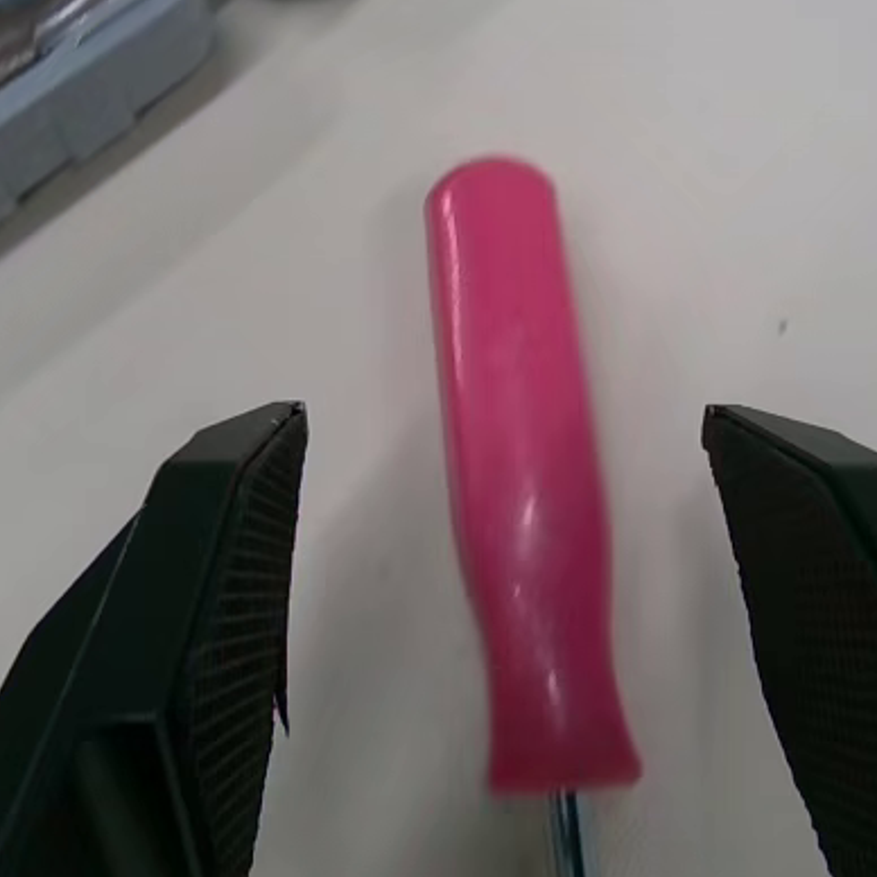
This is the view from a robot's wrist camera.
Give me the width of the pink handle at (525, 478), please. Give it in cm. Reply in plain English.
The real-world width of the pink handle at (525, 478) is close to 2.1 cm.

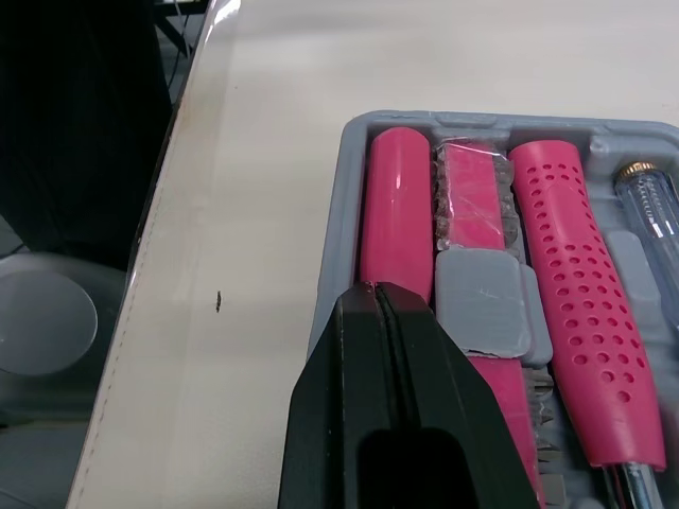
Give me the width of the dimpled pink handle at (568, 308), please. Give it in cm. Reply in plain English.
The real-world width of the dimpled pink handle at (568, 308) is close to 2.1 cm.

